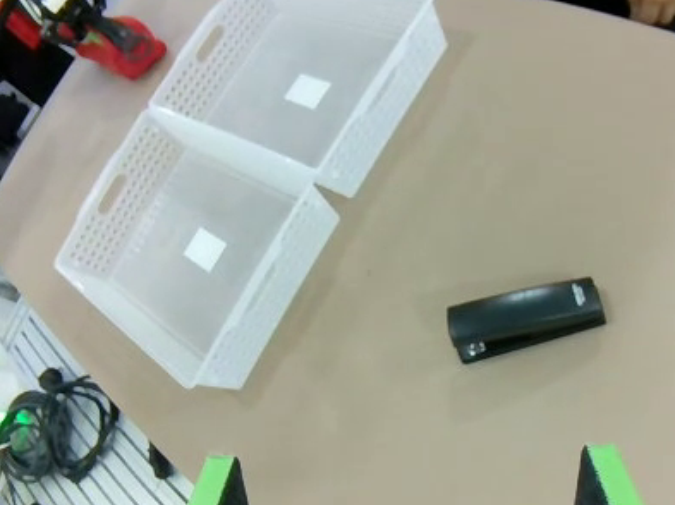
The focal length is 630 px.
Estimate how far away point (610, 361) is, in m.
0.454
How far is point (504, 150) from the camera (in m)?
0.547
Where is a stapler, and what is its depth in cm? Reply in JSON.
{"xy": [526, 320], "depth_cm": 45.0}
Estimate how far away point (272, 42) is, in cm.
72.0
